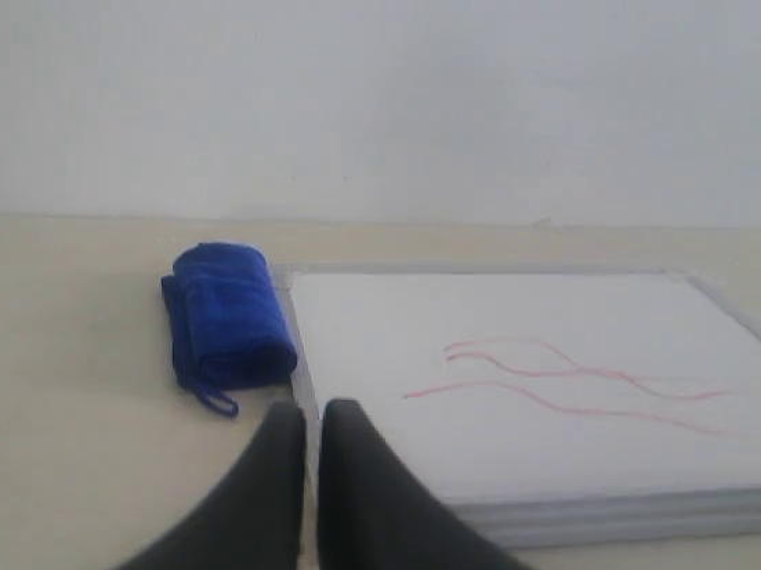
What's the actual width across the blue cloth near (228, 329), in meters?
0.08 meters
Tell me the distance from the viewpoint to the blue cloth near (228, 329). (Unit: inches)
I'd say 18 inches.
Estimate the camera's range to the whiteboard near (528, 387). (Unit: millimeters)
Close to 474 millimeters.
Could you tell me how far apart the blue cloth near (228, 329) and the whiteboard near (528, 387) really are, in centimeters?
Close to 21 centimeters.
